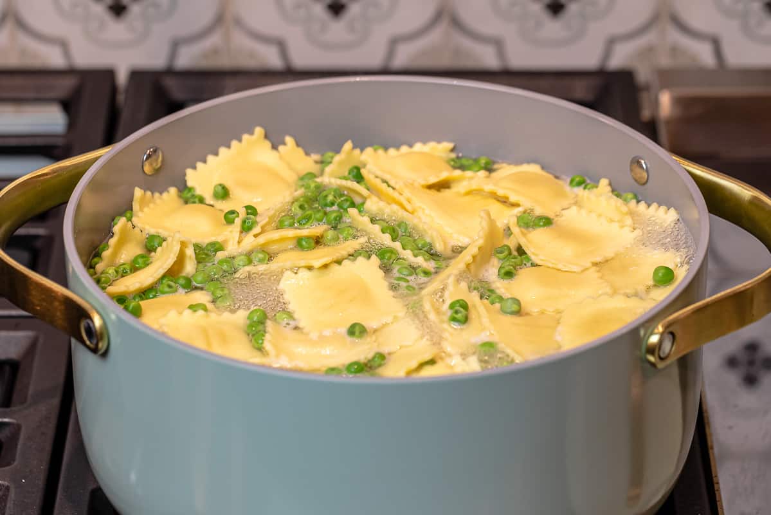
Tell me how far into the scene the square ravioli near (340, 297) sits, measured from the camera. Answer in mm. Number only.
Answer: 579
